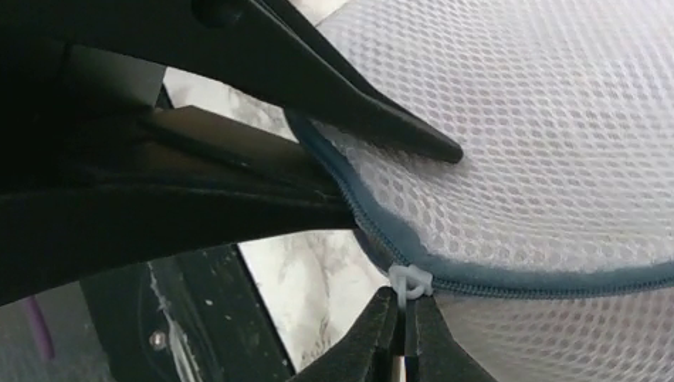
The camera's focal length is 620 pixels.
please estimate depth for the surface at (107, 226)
approximately 108 millimetres
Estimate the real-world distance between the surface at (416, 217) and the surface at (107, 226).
approximately 64 millimetres
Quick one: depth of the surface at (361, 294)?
approximately 334 millimetres
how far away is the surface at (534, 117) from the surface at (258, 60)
approximately 71 millimetres
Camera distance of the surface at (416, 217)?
approximately 139 millimetres
